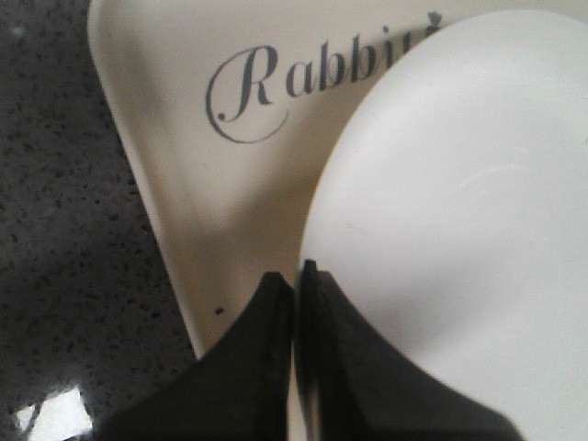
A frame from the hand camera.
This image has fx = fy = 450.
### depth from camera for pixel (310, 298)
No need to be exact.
4 inches.

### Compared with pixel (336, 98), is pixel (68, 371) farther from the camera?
No.

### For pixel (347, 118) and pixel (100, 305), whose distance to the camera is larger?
Pixel (347, 118).

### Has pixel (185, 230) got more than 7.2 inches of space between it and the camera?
No.

